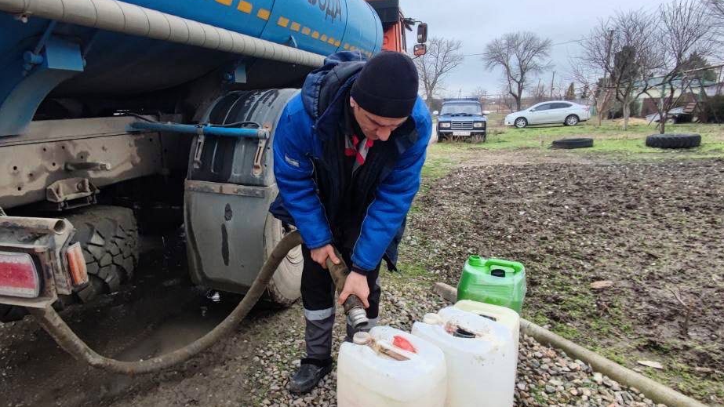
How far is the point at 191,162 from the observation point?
2665mm

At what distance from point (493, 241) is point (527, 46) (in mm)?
43900

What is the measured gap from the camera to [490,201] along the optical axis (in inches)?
252

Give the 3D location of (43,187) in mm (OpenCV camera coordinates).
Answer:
(-1458, -77, 2027)

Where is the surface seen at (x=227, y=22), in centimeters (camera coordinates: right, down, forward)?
(-75, -100, 259)

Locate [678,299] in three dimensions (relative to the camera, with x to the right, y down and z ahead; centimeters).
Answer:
(205, 64, 332)

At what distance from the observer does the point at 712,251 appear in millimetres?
4206

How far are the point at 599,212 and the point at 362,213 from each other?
4244mm

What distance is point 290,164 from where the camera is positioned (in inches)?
79.0

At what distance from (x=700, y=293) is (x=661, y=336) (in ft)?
2.59

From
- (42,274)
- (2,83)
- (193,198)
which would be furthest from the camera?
(193,198)

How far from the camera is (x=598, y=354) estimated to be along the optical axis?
2.66 metres

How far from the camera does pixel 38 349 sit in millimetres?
2609

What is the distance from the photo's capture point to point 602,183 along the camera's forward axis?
23.5 feet

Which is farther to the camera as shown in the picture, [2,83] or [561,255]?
[561,255]

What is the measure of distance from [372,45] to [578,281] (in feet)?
10.6

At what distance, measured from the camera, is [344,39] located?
4397 mm

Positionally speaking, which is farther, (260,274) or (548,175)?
(548,175)

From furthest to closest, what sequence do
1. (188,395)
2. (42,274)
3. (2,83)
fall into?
(188,395) > (2,83) > (42,274)

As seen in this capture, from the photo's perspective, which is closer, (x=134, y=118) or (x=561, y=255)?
(x=134, y=118)

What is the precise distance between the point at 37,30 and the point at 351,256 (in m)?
1.54

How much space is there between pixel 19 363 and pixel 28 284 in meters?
1.67

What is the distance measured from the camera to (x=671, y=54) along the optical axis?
884 inches
